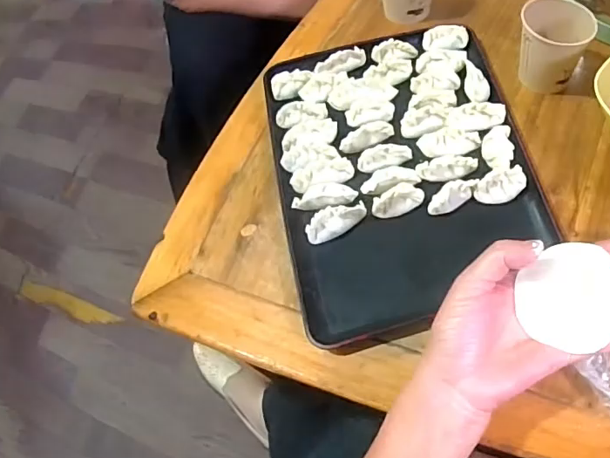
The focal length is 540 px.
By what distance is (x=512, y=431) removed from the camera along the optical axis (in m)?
0.37

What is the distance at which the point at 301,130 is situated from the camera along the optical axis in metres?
0.52

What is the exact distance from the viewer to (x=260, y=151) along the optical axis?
1.786 feet

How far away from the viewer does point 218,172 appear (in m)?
0.54

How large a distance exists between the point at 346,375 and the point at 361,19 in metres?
0.41

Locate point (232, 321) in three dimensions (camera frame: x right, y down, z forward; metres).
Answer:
(-0.065, 0.076, 0.467)

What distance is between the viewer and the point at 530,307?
323 millimetres

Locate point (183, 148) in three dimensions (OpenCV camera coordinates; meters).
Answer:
(-0.196, -0.128, 0.819)

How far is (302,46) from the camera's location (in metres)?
0.61

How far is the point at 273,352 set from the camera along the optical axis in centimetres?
44.1

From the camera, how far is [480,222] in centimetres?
45.5

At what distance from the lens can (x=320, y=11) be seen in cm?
63.4

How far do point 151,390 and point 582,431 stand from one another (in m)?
1.00

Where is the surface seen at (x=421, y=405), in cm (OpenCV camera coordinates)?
(7.1, 11.1, 31.8)
